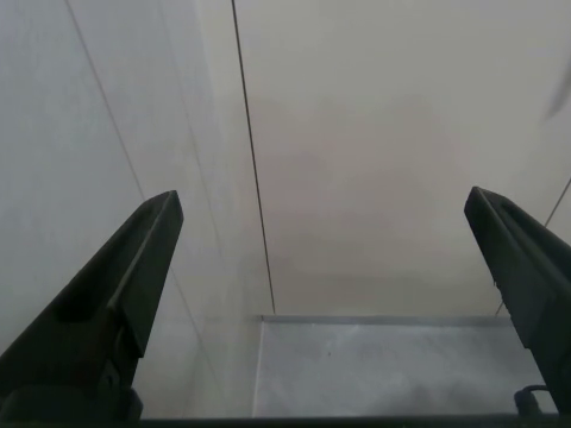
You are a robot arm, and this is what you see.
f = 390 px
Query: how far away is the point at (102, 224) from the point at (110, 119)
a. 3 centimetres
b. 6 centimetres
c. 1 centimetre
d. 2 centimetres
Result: b
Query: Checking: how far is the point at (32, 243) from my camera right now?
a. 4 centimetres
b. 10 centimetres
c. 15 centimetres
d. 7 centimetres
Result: c
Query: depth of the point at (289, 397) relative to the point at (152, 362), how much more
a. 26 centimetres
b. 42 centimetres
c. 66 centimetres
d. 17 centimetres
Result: b
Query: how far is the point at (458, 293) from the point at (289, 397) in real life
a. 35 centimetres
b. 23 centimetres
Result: a
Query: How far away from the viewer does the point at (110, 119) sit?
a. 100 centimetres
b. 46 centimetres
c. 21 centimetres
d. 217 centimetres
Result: c
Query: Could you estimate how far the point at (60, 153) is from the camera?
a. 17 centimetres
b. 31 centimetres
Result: a
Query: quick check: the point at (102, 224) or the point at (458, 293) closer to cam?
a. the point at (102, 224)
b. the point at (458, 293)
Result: a
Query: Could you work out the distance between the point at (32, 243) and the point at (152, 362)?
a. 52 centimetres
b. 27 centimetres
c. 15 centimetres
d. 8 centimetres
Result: c
